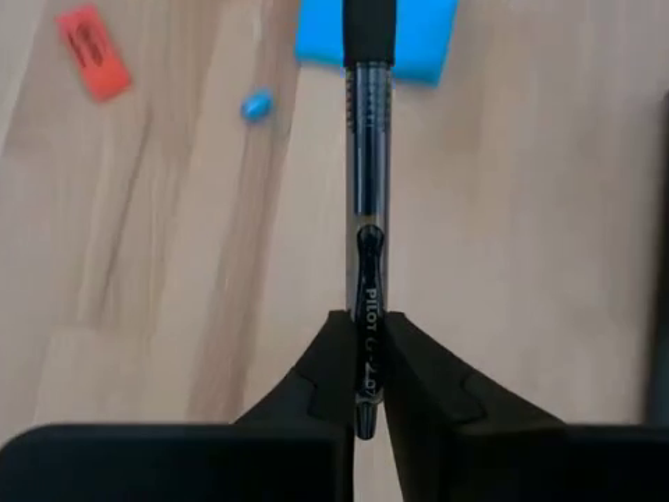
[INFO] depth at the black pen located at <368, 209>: 0.091 metres
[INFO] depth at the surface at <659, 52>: 0.241 metres
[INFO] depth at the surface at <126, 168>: 0.218 metres
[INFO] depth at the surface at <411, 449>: 0.075 metres
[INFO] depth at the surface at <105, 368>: 0.200 metres
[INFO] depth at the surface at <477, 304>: 0.212 metres
